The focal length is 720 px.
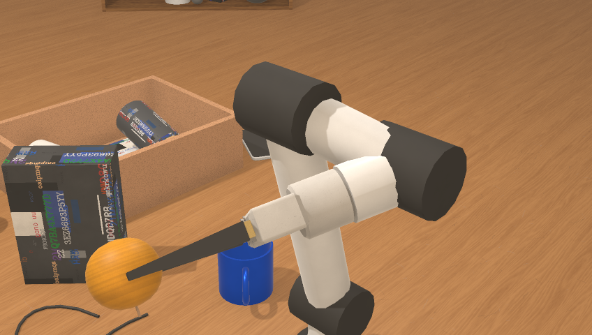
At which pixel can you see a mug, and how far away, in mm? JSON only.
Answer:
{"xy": [246, 273], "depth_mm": 1059}

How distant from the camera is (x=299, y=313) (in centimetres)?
94.3

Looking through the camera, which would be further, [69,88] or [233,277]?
[69,88]

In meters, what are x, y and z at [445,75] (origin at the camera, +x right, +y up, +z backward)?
(0.409, 0.252, -1.987)

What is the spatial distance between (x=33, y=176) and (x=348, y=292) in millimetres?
494

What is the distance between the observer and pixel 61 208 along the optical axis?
3.558 ft

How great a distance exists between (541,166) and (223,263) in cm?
77.7

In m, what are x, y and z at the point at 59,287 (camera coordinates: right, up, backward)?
(-0.372, -0.190, -1.141)

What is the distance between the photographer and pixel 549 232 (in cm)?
130.1

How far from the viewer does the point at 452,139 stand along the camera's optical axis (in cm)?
163.5

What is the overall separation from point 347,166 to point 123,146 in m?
0.96

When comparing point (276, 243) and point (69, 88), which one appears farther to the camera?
point (69, 88)

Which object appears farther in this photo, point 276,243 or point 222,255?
point 276,243

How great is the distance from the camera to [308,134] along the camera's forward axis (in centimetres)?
71.6

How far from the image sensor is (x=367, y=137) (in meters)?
0.70

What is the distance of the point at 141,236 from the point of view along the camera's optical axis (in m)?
1.27

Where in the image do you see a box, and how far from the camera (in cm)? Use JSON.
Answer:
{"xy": [63, 207], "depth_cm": 108.4}

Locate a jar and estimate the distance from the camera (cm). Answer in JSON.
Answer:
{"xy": [143, 125], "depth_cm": 144.8}

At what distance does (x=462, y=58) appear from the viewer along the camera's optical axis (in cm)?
211.5

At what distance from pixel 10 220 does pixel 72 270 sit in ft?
0.81
